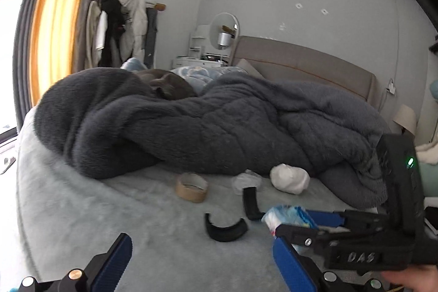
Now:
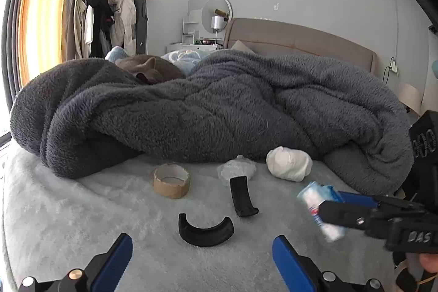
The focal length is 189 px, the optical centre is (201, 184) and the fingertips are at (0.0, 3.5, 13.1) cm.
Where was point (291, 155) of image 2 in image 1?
[292, 171]
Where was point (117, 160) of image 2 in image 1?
[139, 166]
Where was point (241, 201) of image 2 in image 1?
[251, 207]
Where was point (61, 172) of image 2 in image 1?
[88, 171]
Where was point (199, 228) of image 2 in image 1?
[218, 227]
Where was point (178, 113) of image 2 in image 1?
[199, 130]
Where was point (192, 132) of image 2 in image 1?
[210, 147]
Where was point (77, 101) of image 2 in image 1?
[113, 109]
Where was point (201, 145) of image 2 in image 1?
[217, 159]
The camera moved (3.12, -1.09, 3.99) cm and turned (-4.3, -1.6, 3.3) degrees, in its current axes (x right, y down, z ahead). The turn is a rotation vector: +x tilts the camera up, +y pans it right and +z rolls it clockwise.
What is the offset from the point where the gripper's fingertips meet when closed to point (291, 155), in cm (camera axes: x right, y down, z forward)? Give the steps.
In image 1: (292, 171)
Lens distortion: too large to triangulate
Depth by eye ≈ 24.0 cm
Right of the camera ≈ 12.6 cm
Down from the camera ≈ -4.0 cm
From the fingertips = (right, down, depth) - fingertips = (12.6, -4.0, 24.0) - (0.0, 3.5, 13.1) = (12.6, -7.5, 10.9) cm
Between the fingers? no
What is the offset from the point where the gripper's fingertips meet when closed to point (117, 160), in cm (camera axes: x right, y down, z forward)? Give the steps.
In image 1: (139, 166)
Lens distortion: too large to triangulate
Depth by eye ≈ 27.1 cm
Right of the camera ≈ -13.0 cm
Down from the camera ≈ -3.8 cm
From the fingertips = (right, down, depth) - fingertips = (-13.0, -3.8, 27.1) - (0.0, 3.5, 13.1) = (-13.0, -7.3, 14.0) cm
Between the fingers? no
